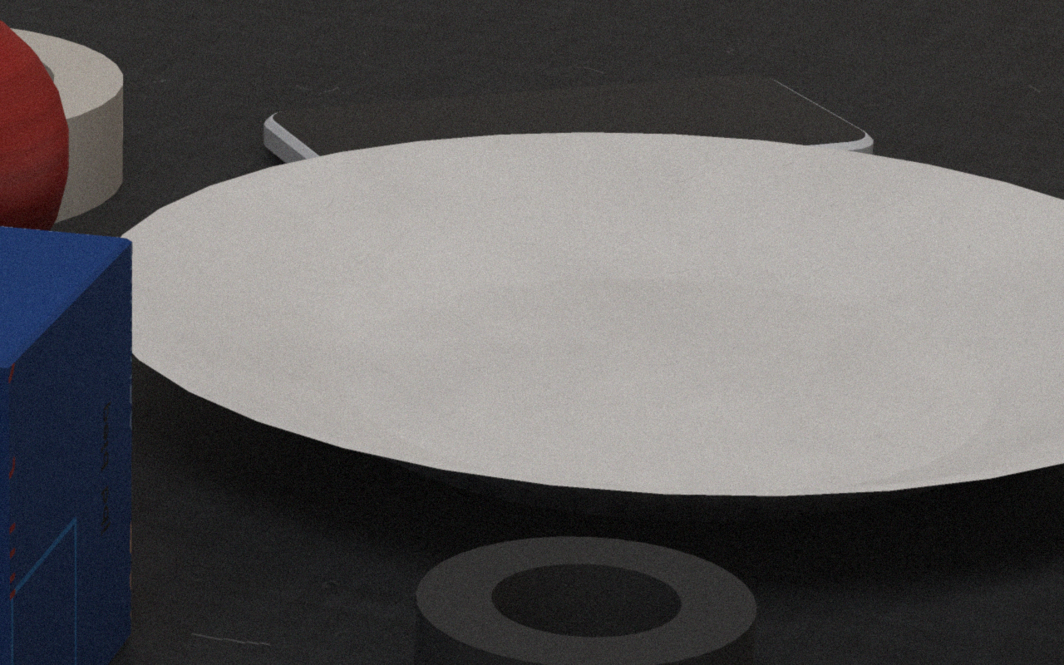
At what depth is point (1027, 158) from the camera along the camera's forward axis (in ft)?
3.304

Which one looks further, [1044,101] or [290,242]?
[1044,101]

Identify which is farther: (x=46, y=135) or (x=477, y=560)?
(x=46, y=135)

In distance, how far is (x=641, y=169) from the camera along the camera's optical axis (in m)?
0.919

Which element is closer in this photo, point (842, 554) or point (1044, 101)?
point (842, 554)

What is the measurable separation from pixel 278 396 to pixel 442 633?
0.456 ft

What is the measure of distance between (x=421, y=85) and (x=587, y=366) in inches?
9.25

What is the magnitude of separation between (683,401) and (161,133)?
0.761 ft

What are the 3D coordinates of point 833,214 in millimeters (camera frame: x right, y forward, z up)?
(68, 905, 27)

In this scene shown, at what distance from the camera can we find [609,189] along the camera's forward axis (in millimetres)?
914

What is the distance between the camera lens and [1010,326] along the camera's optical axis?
853 millimetres

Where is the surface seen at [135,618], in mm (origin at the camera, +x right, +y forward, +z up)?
(-70, 707, -50)

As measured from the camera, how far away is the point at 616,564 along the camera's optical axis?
2.260 ft

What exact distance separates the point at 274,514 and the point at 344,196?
149 millimetres

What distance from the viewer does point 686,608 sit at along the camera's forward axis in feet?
2.203

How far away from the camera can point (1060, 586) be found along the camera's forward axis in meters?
0.737

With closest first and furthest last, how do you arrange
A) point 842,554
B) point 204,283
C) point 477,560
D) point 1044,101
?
point 477,560, point 842,554, point 204,283, point 1044,101

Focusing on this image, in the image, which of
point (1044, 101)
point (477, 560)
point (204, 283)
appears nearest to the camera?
point (477, 560)

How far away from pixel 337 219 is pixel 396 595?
17.8cm

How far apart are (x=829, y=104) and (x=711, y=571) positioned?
0.378 m

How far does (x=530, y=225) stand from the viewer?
0.901 metres

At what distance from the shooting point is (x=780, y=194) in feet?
2.991

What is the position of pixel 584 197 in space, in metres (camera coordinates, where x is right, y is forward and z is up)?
(0.012, 0.911, 0.031)
